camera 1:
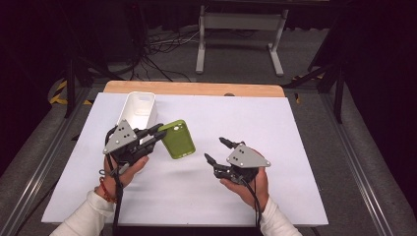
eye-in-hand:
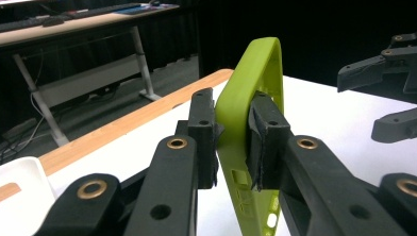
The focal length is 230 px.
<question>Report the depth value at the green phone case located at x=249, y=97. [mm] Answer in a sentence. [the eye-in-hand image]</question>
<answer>The estimated depth of the green phone case located at x=249, y=97 from the camera is 107 millimeters.</answer>
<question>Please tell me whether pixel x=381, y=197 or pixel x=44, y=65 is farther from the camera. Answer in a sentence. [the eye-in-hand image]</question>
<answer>Of the pair pixel x=381, y=197 and pixel x=44, y=65, the one farther out is pixel x=44, y=65.</answer>
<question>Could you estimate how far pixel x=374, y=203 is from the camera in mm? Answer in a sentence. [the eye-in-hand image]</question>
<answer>The camera sees pixel x=374, y=203 at a depth of 52 millimeters.</answer>
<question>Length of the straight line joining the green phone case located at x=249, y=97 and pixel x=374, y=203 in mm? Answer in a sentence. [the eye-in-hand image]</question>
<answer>Going straight from the green phone case located at x=249, y=97 to pixel x=374, y=203 covers 65 millimeters.</answer>
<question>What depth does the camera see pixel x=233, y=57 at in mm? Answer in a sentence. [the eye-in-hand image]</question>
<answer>Pixel x=233, y=57 lies at roughly 1582 millimeters from the camera.</answer>
